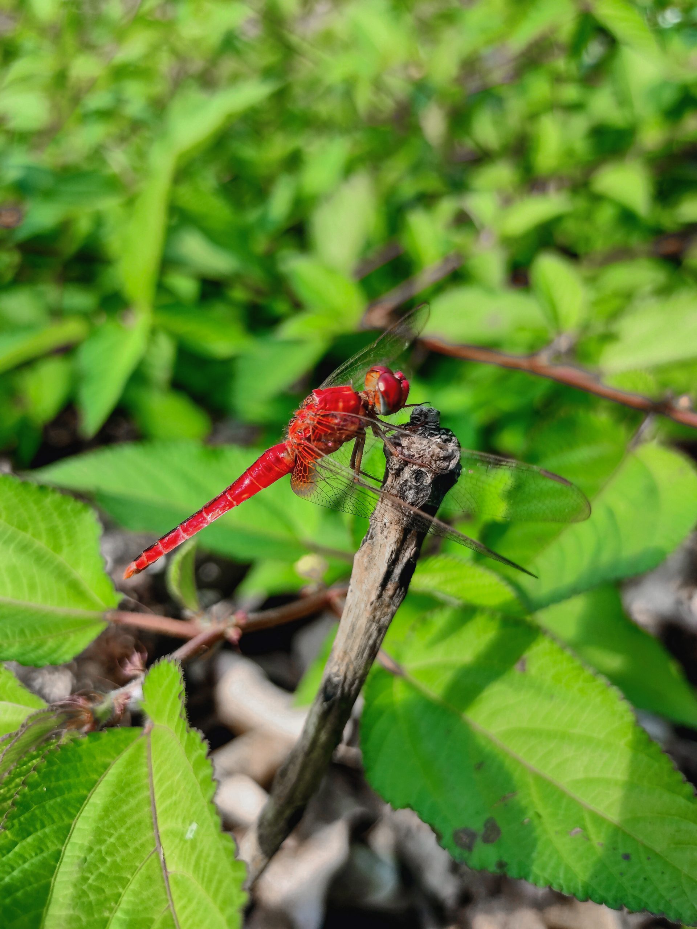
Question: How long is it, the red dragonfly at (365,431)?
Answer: 0.064 m

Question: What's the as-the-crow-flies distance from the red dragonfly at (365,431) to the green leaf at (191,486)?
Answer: 0.035 m

